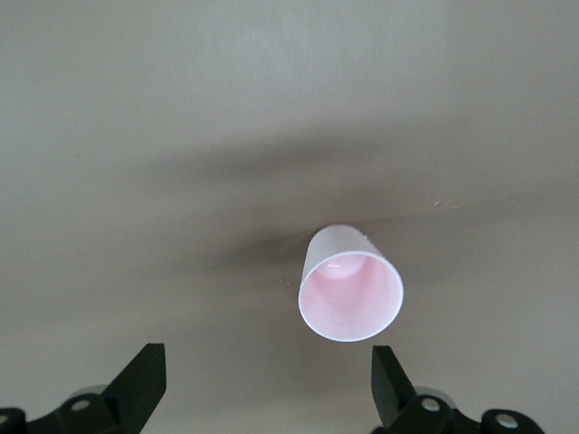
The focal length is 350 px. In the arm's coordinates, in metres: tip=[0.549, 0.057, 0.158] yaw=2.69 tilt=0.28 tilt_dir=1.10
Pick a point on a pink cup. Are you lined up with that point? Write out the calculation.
Pink cup: at (368, 305)
Spot straight below the gripper: (281, 223)
Error right in the picture ≈ 0.071 m
Error up in the picture ≈ -0.053 m
Picture right, in the arm's axes = (cos(yaw), sin(yaw)) = (cos(2.69), sin(2.69)) = (-0.900, 0.436)
Picture up, in the arm's axes = (-sin(yaw), cos(yaw)) = (-0.436, -0.900)
Move = error right * picture right + error up * picture up = 0.071 * (-0.900, 0.436) + (-0.053) * (-0.436, -0.900) = (-0.041, 0.079) m
New position = tip + move = (0.549, 0.057) + (-0.041, 0.079) = (0.508, 0.136) m
Distance to move = sqrt((-0.041)^2 + 0.079^2) = 0.089 m
Lined up (within 0.02 m)? 0.089 >= 0.02, so no
